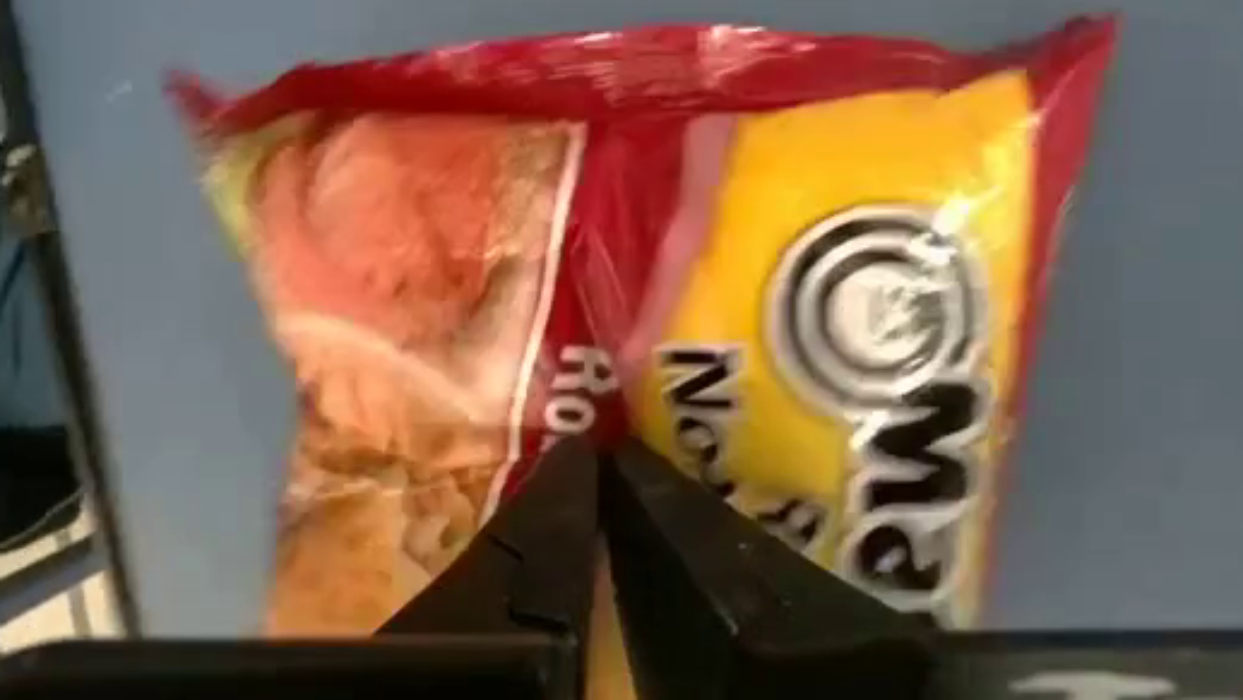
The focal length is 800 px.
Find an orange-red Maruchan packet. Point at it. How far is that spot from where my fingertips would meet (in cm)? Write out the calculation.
Where the fingertips would meet: at (617, 488), depth ≈ 10.9 cm
Orange-red Maruchan packet: at (681, 236), depth ≈ 9.7 cm
Forward = object depth - fingertip depth = 9.7 - 10.9 = -1.2 cm
Right of the fingertips ≈ 0.7 cm
Down from the fingertips ≈ -3.3 cm
Distance = √(forward² + right² + down²) = √((-1.2)² + 0.7² + (-3.3)²) = 3.6 cm
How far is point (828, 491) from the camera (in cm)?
9.3
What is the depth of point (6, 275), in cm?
45.4
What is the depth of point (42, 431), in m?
0.461
